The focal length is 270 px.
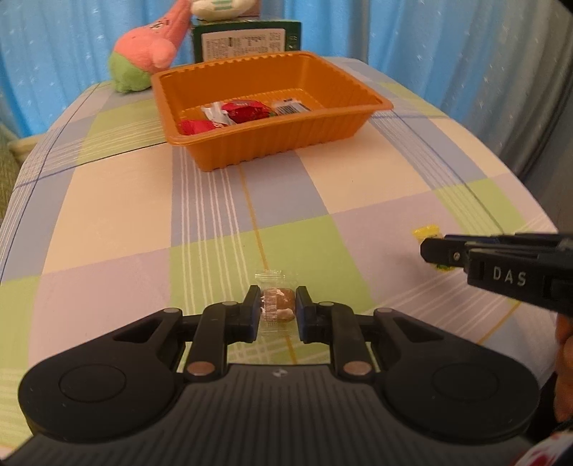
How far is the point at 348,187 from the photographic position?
0.913 ft

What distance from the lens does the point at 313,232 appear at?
23.7cm

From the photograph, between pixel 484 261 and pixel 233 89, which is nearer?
pixel 484 261

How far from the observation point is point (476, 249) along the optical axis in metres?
0.12

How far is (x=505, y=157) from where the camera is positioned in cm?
87.1

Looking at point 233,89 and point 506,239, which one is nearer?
point 506,239

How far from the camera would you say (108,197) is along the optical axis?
25.1 cm

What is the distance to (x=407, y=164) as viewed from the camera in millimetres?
318

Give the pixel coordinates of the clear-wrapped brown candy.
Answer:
(276, 308)

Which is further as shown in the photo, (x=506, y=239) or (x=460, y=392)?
(x=506, y=239)

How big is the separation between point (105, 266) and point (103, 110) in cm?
37.5

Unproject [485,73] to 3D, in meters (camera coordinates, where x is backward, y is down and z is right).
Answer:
(-0.679, -0.603, 0.805)

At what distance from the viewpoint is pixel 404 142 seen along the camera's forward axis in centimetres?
35.5

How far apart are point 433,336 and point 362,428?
0.05m

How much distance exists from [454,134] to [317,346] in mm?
453

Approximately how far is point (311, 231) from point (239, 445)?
0.21 metres

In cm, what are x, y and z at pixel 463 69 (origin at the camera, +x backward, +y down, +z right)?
(-69.5, -59.5, 69.0)

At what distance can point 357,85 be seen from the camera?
0.33 meters
